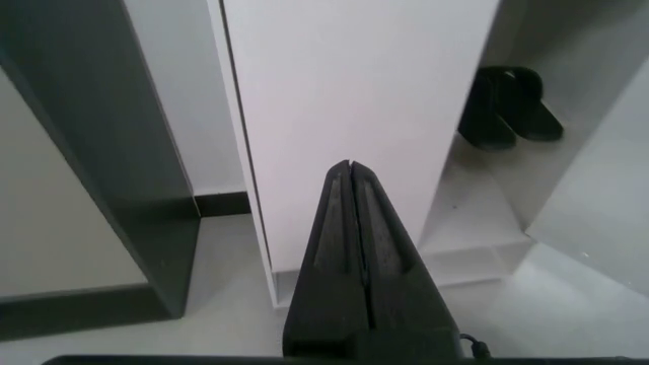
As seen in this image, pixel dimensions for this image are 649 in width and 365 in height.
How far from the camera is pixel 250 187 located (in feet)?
1.440

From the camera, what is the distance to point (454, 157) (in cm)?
78.0

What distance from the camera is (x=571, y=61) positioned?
0.519 metres

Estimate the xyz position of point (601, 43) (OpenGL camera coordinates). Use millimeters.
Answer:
(401, 207, -470)

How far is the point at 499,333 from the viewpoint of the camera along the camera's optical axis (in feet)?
2.180

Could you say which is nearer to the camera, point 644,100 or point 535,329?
point 644,100

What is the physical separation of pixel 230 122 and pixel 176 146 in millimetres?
135

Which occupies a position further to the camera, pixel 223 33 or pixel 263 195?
pixel 263 195

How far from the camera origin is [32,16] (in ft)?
1.112

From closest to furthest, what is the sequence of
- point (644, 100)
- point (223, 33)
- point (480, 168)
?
point (223, 33) < point (644, 100) < point (480, 168)

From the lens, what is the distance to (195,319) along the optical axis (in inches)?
26.22

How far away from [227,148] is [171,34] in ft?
0.822

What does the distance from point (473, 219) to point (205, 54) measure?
60.9 cm

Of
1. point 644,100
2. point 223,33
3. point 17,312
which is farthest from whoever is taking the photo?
point 17,312

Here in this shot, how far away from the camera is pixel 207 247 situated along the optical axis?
0.788 metres

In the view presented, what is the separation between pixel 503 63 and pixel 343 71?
48.1 centimetres

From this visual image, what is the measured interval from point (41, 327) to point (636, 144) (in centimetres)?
104.2

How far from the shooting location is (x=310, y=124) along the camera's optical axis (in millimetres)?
393

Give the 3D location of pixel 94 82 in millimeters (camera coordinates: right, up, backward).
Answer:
(-304, 138, -435)

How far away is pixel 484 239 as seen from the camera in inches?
25.16

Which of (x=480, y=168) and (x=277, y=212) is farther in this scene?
(x=480, y=168)

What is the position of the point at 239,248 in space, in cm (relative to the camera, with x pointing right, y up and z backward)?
(-19.9, -14.9, -78.7)

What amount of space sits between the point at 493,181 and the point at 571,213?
7.43 inches
